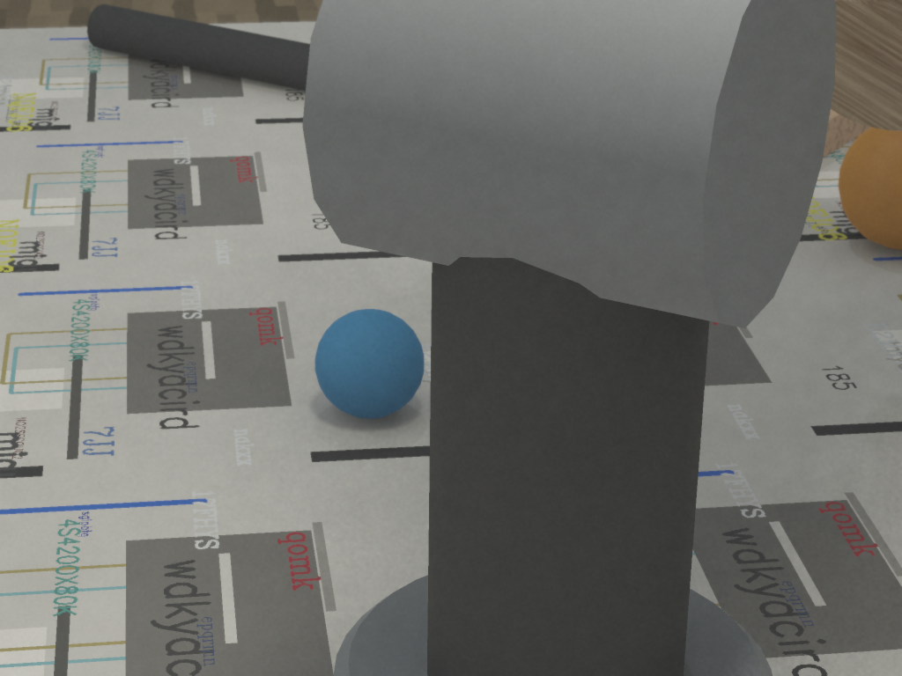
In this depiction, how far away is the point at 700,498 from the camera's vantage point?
70.9cm

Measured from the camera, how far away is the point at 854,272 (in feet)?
2.928

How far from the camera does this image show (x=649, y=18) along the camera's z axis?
1.445 feet

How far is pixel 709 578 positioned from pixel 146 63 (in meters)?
0.592

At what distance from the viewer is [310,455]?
0.734 meters

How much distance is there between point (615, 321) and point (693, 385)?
0.037 meters

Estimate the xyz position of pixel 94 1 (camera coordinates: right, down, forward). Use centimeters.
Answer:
(-78.5, -74.3, 458.7)

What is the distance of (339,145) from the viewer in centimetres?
47.2

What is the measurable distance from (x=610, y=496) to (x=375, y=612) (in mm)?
105

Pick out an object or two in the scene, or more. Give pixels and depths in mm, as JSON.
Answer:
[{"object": "ball", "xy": [369, 363], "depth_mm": 736}]

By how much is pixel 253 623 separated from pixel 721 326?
28.2cm

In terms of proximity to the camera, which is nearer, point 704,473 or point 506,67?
point 506,67

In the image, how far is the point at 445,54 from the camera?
456 mm

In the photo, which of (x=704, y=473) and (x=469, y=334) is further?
(x=704, y=473)

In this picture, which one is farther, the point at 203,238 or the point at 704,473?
the point at 203,238

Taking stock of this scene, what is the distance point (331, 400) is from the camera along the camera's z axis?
0.750 m

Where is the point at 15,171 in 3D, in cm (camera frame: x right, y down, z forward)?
(-20.7, -7.9, 99.0)

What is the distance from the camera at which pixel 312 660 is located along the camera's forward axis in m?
0.616
